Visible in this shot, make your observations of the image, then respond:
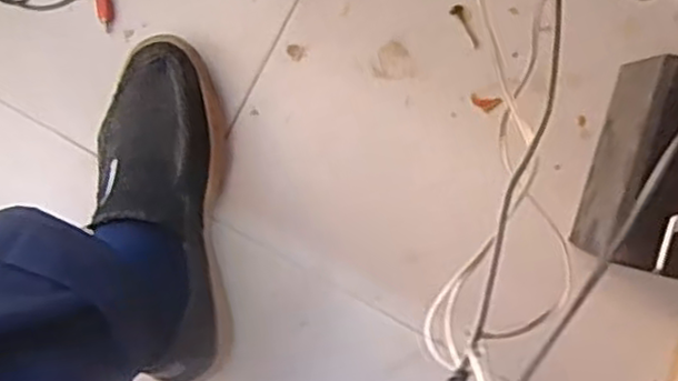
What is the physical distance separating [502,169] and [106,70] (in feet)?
1.056

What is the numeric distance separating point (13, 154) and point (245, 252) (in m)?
0.207

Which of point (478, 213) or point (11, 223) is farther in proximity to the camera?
point (478, 213)

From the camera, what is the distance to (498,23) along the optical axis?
61.3 centimetres

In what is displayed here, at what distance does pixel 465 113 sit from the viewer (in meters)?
0.617

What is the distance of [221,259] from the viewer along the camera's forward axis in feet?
2.014

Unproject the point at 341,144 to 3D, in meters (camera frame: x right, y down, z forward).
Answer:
(0.001, -0.036, 0.620)

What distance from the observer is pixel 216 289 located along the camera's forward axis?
59.8 centimetres

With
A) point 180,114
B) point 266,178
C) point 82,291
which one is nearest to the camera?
point 82,291

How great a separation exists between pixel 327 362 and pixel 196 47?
0.273m

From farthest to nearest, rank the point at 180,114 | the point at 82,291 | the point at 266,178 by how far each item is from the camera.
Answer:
the point at 266,178
the point at 180,114
the point at 82,291

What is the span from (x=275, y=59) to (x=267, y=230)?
0.448 ft

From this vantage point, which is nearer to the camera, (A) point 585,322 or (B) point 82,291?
(B) point 82,291

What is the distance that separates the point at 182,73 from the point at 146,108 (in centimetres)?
3.8

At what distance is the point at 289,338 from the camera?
2.041ft

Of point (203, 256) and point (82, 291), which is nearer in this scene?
point (82, 291)

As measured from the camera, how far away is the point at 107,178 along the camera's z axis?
55.9 cm

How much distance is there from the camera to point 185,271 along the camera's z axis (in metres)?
0.539

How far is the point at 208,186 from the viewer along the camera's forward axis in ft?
1.898

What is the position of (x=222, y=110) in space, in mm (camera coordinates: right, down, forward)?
(-92, -63, 603)

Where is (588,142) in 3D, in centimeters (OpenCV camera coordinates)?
(18.8, -3.6, 62.0)

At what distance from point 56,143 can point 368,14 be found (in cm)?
27.1

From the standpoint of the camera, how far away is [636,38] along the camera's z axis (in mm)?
609
